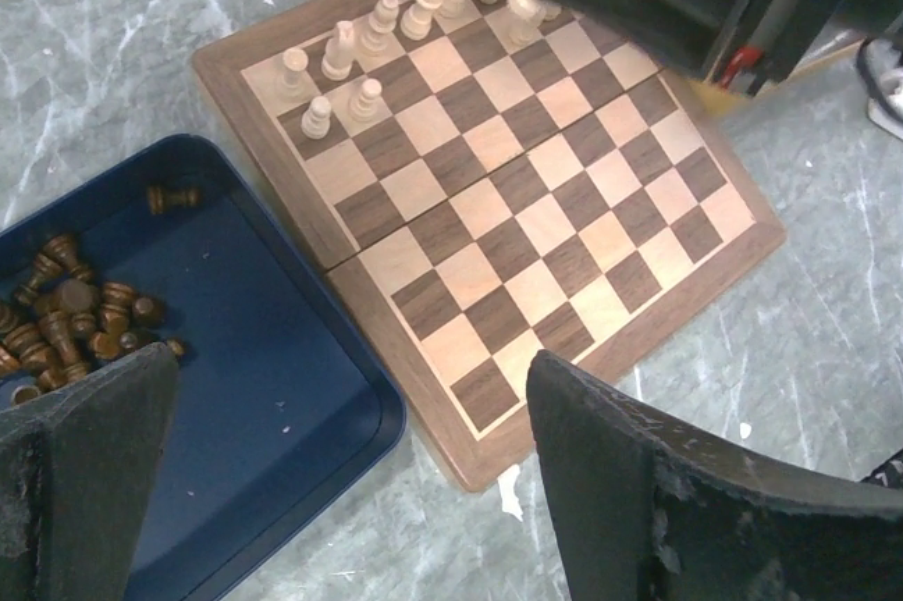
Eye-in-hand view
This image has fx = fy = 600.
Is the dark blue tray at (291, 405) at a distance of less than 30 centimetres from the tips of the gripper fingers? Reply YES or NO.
YES
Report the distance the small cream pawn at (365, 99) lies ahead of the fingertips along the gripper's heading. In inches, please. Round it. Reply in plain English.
The gripper's remaining advance to be level with the small cream pawn at (365, 99) is 8 inches.
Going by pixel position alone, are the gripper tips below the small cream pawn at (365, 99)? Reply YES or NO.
YES.
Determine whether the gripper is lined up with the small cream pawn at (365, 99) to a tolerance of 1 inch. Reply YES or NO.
NO
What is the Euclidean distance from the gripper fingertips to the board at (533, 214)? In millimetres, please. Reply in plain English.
Straight-line range from the fingertips to the board at (533, 214): 243 millimetres.
